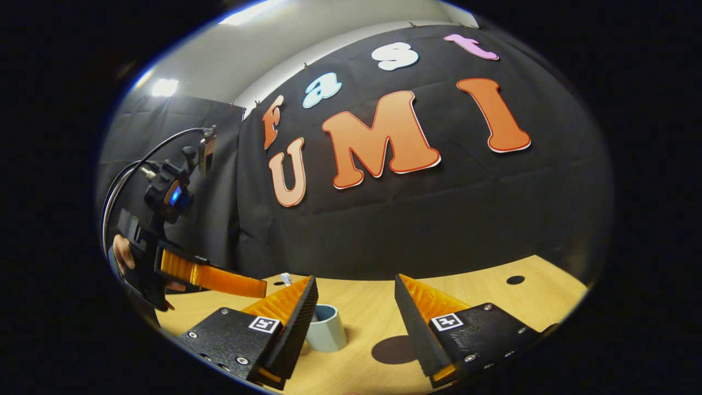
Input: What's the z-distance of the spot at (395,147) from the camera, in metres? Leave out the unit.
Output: 0.478
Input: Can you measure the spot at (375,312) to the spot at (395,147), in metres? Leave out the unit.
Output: 0.495
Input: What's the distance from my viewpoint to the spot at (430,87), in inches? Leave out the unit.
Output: 15.4
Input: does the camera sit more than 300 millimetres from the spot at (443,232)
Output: Yes.
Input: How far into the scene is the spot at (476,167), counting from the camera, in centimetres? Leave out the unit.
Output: 37.2
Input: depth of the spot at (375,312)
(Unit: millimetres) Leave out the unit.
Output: 322
